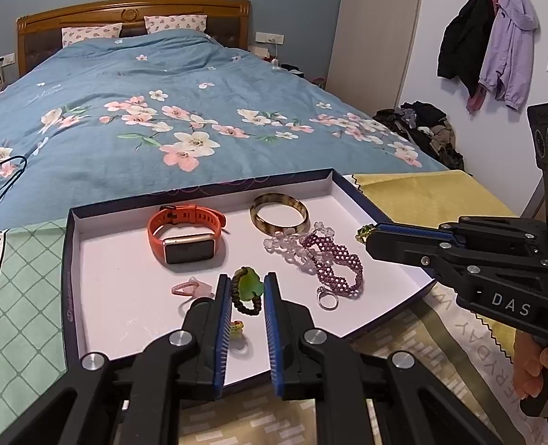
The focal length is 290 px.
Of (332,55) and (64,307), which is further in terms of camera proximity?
(332,55)

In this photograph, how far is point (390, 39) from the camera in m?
1.688

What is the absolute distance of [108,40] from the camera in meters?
1.315

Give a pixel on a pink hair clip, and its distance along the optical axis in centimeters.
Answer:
(188, 287), 20.5 centimeters

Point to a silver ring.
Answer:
[327,298]

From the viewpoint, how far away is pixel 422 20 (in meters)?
1.380

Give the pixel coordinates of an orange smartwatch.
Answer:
[186,235]

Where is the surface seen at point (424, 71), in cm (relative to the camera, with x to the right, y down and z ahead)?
(102.7, -97.2, 152.8)

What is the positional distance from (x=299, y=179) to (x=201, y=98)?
67.8 cm

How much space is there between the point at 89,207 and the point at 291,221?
0.200m

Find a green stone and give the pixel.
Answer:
(246, 286)

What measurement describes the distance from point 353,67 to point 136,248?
2.446 metres

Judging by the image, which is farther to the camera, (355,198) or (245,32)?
(245,32)

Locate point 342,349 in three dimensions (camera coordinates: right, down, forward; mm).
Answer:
(20, 36, 74)

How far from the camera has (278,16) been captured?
75.59 inches

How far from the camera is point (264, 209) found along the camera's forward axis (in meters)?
0.305

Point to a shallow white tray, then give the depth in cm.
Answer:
(111, 282), 19.9 cm

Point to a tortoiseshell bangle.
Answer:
(279, 214)

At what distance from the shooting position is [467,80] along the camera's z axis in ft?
3.741

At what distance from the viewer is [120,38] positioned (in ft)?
4.473

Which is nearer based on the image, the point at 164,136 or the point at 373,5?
the point at 164,136

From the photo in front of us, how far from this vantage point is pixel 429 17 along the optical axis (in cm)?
132.7

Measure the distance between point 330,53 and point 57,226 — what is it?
273.0cm
